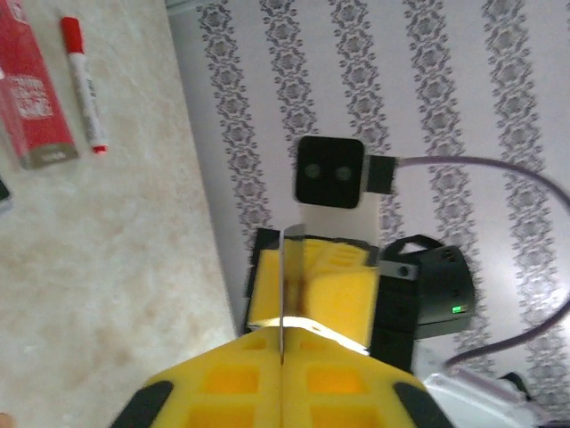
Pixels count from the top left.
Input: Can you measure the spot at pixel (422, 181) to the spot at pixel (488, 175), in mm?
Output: 121 mm
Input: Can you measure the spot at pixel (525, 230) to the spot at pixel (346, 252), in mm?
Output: 673 mm
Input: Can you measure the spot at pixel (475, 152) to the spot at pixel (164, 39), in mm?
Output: 617 mm
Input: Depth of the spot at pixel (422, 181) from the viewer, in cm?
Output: 69 cm
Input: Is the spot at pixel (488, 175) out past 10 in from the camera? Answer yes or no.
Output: Yes
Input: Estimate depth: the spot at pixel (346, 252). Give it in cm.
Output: 17 cm
